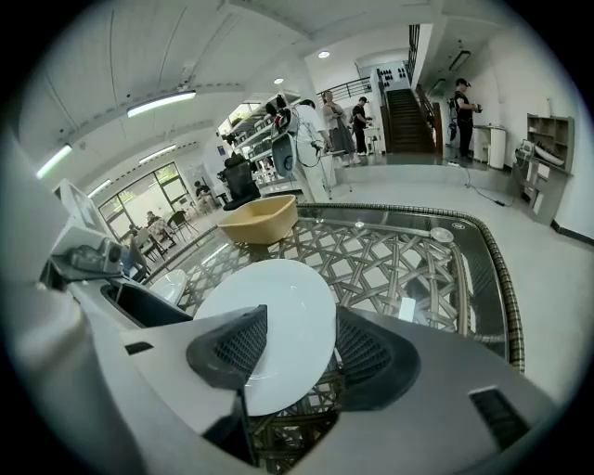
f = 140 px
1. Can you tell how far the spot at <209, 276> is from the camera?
0.7 ft
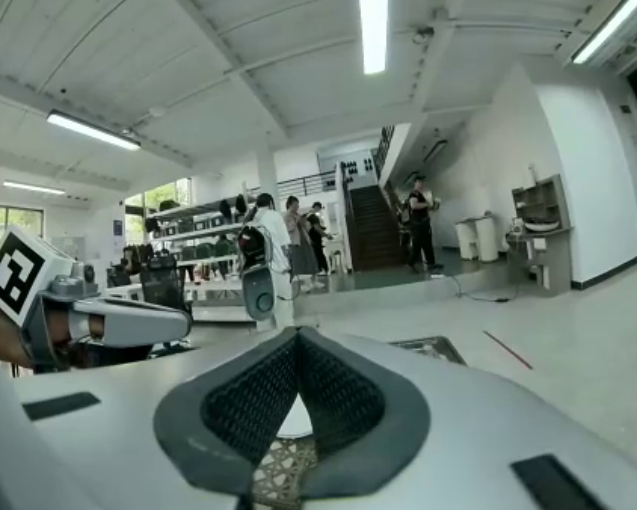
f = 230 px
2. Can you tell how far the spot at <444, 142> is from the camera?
12.5 ft
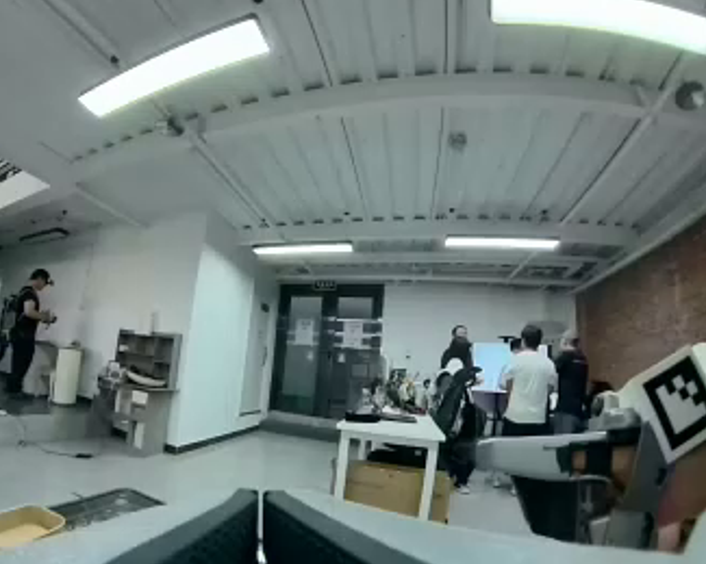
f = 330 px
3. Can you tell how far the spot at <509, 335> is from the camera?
17.4 ft
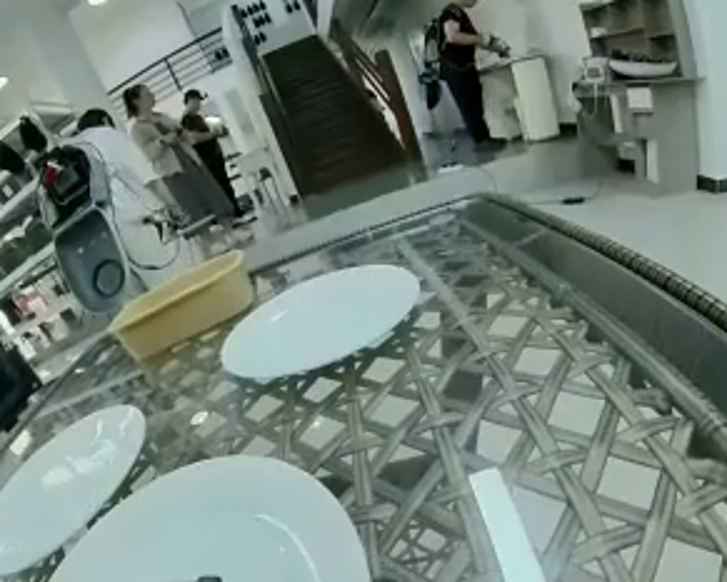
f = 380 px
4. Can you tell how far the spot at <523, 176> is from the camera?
9.9 ft
